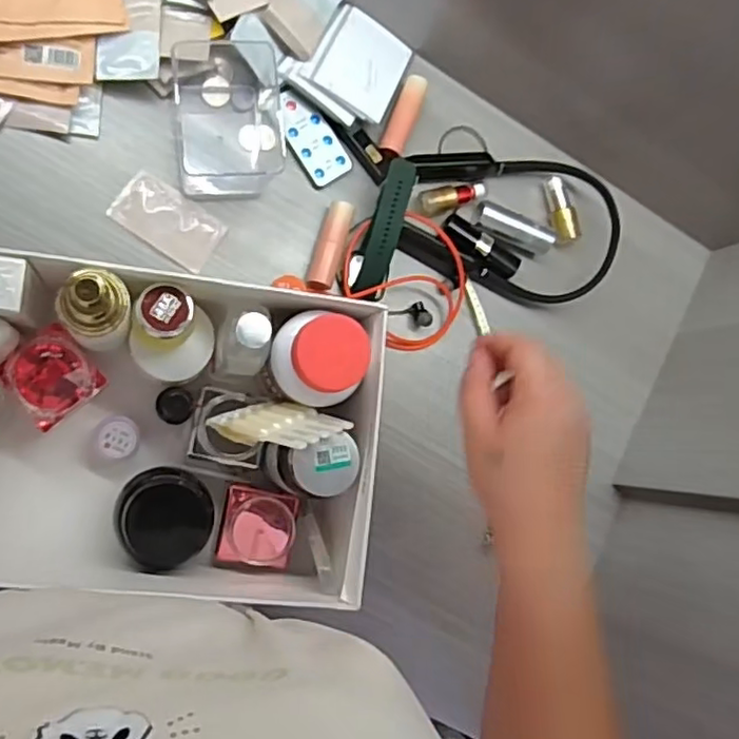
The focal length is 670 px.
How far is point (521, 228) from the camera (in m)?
0.581
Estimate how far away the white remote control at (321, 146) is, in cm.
57.3
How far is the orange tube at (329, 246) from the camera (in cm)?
56.3
